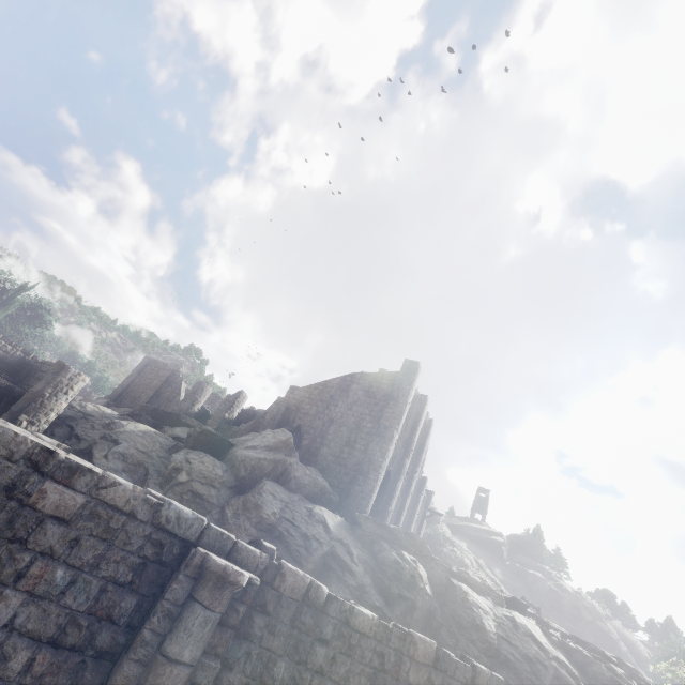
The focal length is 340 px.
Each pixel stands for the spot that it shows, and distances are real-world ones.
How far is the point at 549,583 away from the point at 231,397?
206ft

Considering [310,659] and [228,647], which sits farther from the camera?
[310,659]

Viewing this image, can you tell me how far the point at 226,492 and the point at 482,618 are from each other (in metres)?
13.0

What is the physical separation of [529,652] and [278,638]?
605 inches

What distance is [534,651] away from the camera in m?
15.1

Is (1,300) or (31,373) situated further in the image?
(1,300)

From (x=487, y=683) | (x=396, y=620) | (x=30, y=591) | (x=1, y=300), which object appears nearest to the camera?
(x=30, y=591)

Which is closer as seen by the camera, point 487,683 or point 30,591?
point 30,591

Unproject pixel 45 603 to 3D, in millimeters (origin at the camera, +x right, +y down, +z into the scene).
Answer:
(-4058, 3561, 4680)

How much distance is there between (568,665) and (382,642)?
1508 cm

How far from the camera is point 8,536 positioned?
4.65m

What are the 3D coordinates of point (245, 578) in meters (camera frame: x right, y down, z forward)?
(-1.54, 3.74, 5.43)

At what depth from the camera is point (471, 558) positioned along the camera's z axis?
40.7 metres

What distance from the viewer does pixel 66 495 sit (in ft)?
16.5

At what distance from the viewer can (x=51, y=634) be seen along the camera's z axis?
4.64 meters

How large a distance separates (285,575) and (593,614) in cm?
7089

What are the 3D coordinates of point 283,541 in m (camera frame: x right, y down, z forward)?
(-2.60, 8.70, 15.02)

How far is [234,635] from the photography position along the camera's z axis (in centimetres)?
570

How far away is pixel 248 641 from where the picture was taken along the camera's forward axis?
579 centimetres

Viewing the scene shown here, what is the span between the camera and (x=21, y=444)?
4.95 metres

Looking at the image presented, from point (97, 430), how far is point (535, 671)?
83.5 feet

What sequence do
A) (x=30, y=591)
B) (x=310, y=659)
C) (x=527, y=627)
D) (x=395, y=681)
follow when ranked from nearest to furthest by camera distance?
(x=30, y=591) < (x=310, y=659) < (x=395, y=681) < (x=527, y=627)

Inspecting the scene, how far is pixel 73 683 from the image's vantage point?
4.64m
